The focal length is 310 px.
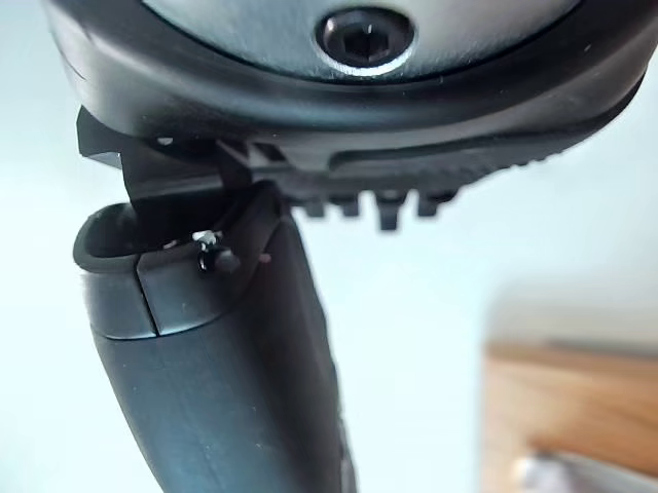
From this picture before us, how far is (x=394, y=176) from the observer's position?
69 mm

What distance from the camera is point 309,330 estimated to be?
73mm

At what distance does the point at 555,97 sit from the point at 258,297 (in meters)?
0.06

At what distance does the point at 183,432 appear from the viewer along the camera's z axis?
0.06 meters

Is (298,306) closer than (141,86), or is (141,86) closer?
(141,86)

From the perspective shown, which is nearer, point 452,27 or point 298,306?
point 452,27

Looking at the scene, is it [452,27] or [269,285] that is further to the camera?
[269,285]

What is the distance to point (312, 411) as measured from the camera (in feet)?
0.23

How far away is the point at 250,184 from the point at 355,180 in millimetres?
23

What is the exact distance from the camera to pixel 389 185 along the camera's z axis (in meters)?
0.07

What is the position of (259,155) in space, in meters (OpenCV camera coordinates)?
(-0.015, -0.019, 0.062)

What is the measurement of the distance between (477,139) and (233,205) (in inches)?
1.84

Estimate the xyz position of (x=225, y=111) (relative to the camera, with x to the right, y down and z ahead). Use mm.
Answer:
(-17, -22, 49)

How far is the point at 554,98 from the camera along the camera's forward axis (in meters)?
0.05

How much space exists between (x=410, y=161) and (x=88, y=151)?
6.3cm

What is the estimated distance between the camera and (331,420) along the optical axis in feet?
0.25

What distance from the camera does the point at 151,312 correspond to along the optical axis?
5.4 cm

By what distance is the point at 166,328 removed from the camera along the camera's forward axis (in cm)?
5.5

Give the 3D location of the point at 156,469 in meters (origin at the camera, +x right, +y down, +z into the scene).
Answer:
(-0.038, 0.046, 0.065)

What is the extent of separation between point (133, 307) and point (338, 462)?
0.06 meters
